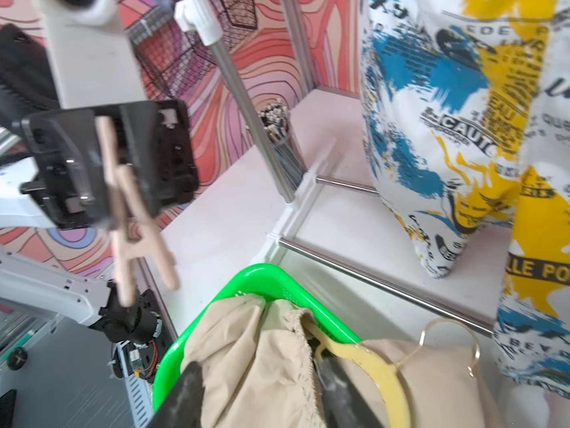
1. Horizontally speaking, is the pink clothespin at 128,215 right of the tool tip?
no
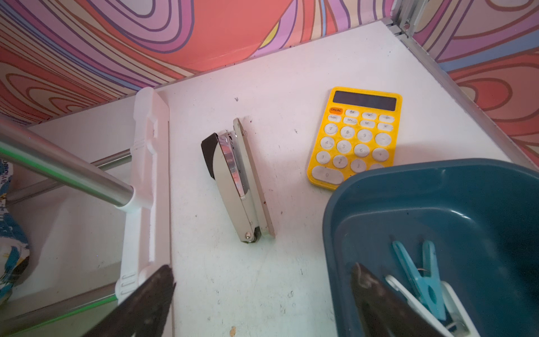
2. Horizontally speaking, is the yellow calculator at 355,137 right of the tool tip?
yes
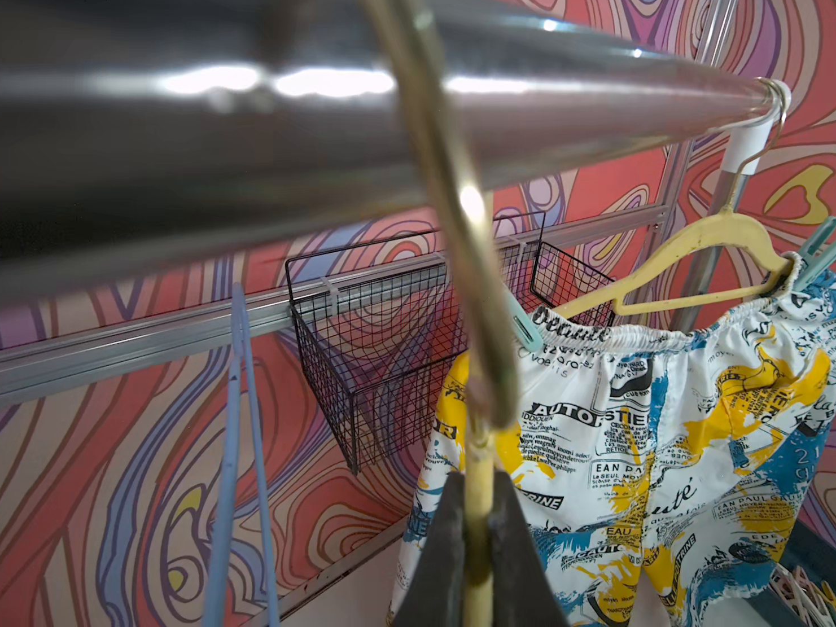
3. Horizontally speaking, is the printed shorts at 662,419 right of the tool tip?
yes
